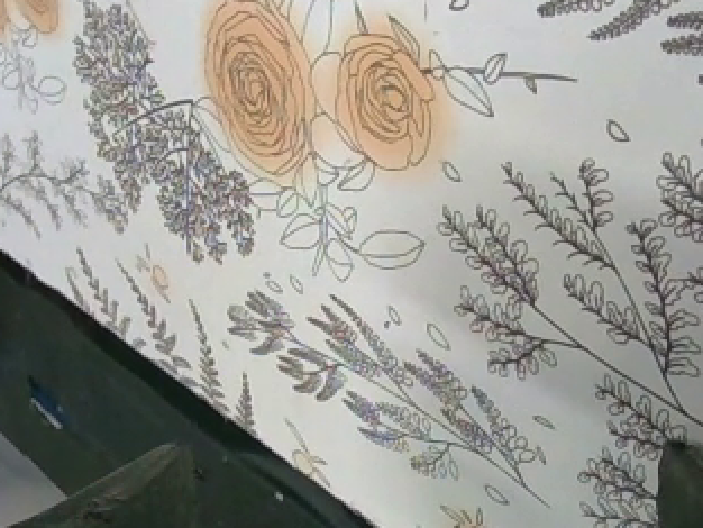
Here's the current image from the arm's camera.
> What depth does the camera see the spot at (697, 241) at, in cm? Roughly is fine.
13
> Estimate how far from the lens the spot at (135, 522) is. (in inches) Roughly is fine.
5
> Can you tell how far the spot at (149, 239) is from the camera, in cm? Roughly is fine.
27
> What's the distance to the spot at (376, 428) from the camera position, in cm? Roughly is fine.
21
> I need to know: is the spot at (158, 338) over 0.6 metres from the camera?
No
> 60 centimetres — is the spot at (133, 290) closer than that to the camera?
Yes
